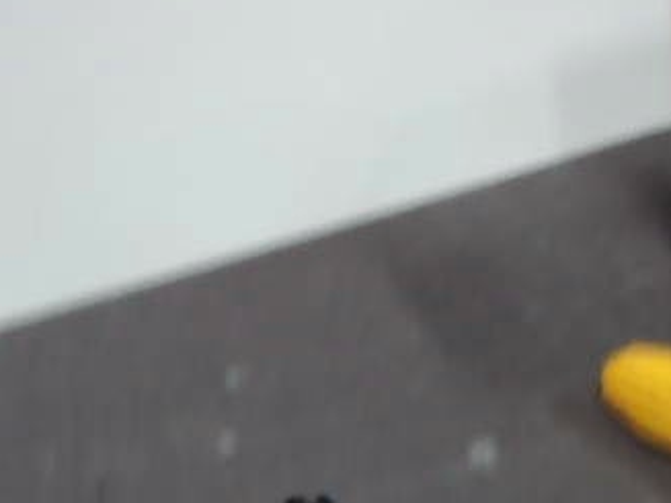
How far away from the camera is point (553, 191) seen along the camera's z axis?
0.76 m

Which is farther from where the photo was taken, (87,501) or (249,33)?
(249,33)

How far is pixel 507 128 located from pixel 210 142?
0.825 ft

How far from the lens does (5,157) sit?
70.0cm

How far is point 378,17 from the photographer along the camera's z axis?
73.5 centimetres

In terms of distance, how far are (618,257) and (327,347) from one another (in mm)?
207

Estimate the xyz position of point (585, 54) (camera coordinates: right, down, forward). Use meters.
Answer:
(0.205, -0.160, 0.793)

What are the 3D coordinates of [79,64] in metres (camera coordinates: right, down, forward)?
(-0.186, -0.135, 0.689)

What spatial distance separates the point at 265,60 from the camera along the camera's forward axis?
725 millimetres

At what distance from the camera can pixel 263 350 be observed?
623 millimetres

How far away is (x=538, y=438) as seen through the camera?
0.48 m

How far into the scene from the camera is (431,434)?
50.1 cm

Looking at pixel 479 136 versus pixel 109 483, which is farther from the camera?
pixel 479 136

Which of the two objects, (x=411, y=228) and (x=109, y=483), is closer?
(x=109, y=483)

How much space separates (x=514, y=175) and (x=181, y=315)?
1.018 ft

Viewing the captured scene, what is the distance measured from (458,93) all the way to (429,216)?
0.337 ft

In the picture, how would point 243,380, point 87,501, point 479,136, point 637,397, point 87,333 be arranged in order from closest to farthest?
point 637,397
point 87,501
point 243,380
point 87,333
point 479,136

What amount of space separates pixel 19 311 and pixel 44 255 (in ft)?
0.17

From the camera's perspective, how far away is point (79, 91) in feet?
2.29

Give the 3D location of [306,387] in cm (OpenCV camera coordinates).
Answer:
(-1.8, 8.4, 57.1)

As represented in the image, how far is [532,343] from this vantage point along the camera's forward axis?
0.56 m

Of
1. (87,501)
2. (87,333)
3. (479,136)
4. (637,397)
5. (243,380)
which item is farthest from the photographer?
(479,136)

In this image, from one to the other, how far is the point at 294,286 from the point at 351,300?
0.193 feet
